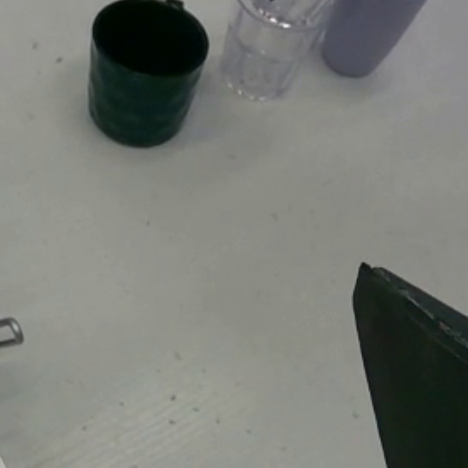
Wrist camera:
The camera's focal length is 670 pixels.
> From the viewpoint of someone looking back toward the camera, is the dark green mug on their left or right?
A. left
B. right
B.
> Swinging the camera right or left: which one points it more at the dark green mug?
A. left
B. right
A.
